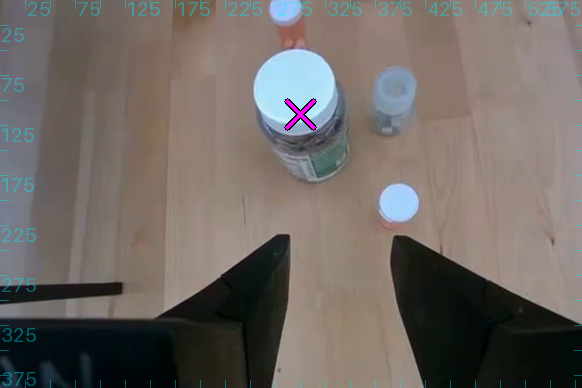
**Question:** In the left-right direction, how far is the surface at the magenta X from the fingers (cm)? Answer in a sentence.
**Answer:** The horizontal offset in the image from the tool tip to the surface at the magenta X is 1.5cm left.

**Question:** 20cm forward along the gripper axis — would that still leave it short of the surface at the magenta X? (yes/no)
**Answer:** No

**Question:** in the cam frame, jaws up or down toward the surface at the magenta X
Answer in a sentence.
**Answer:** For the jaws to point directly at the surface at the magenta X, the camera frame direction is up.

